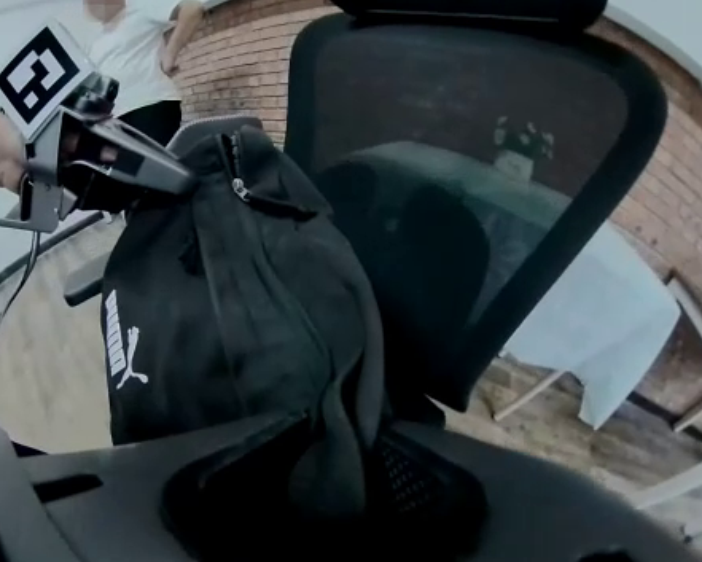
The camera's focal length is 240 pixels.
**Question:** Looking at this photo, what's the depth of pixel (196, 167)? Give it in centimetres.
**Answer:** Around 18.7 cm.

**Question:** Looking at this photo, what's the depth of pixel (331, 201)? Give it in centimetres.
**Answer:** Around 37.0 cm.

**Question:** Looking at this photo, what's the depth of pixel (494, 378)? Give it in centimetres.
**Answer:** Around 97.2 cm.

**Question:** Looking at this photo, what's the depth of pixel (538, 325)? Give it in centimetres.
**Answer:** Around 43.5 cm.

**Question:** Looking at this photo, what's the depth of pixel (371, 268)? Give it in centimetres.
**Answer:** Around 36.5 cm.

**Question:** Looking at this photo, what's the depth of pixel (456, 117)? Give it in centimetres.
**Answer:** Around 24.8 cm.

